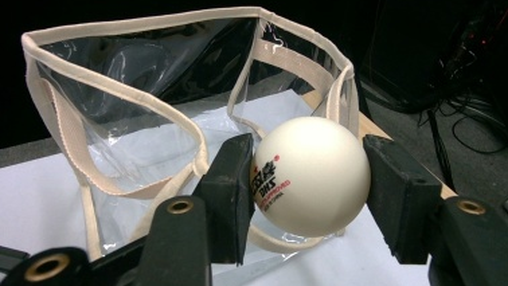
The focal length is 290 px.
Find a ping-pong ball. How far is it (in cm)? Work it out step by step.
Location: (309, 175)
Edges: (310, 117), (310, 236)
Size in the image = 236 - 117 = 119 px
Physical size ≈ 3.7 cm
Depth = focal length × physical size / size in the image = 290 × 3.7 / 119 = 9.0 cm
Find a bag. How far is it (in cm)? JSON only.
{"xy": [151, 86], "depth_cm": 31.3}
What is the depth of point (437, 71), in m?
1.513
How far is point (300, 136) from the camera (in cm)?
9.0
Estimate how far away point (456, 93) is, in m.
1.670
